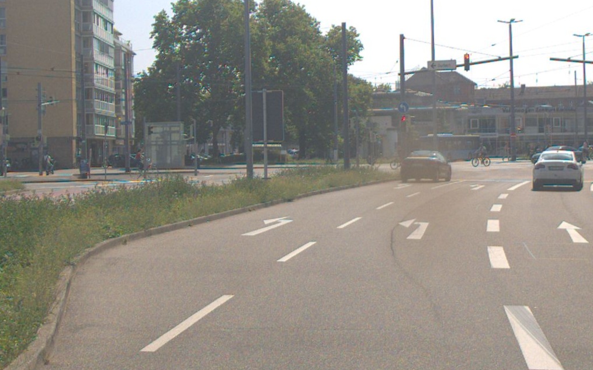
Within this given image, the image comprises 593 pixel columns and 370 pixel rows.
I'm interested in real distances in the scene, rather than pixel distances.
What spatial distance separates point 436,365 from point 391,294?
11.9 feet

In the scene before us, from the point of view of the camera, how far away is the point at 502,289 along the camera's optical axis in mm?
10613

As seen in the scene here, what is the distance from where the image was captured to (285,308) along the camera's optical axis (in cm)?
934

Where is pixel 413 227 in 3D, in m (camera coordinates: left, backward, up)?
(-2.37, -18.97, -0.82)

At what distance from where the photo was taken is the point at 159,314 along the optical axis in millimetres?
8913

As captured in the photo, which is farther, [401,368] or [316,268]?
[316,268]

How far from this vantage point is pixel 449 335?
7945 millimetres

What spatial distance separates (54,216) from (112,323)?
7542 millimetres

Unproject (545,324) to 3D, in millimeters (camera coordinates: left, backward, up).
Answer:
(-2241, -8507, -1196)

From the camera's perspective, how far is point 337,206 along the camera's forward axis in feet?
83.5

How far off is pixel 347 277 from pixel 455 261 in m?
2.31

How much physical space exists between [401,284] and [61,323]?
14.1ft

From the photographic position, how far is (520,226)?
19.4 m

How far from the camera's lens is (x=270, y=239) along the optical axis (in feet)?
53.6

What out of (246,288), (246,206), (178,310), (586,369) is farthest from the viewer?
(246,206)

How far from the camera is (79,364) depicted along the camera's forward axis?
6.87 m

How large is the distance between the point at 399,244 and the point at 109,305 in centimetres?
668

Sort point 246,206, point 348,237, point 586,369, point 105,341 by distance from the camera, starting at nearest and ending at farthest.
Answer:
1. point 586,369
2. point 105,341
3. point 348,237
4. point 246,206

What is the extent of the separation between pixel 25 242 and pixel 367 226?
8.88m

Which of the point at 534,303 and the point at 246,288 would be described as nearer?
the point at 534,303

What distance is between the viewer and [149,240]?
16017 millimetres

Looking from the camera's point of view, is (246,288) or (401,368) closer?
(401,368)

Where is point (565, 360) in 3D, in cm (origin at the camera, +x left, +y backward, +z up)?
(-197, -693, -123)
